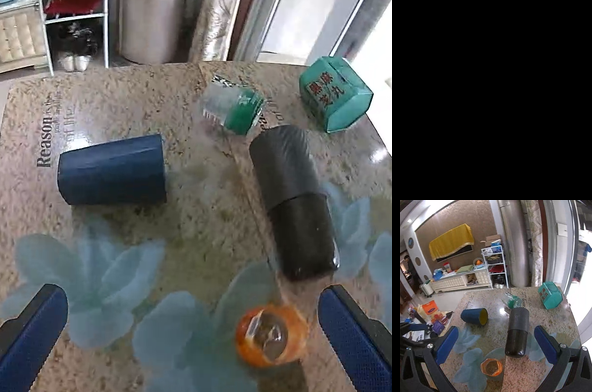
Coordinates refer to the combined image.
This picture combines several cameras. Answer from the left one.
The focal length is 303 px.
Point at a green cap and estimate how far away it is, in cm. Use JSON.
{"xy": [232, 105], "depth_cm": 38.1}
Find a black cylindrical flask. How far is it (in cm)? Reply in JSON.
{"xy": [295, 211], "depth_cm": 31.1}
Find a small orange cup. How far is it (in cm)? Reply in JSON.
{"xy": [271, 334], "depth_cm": 26.6}
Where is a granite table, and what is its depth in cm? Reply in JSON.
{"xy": [105, 267], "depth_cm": 31.3}
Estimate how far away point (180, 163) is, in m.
0.391
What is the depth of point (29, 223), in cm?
31.8
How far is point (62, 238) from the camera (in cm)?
31.9
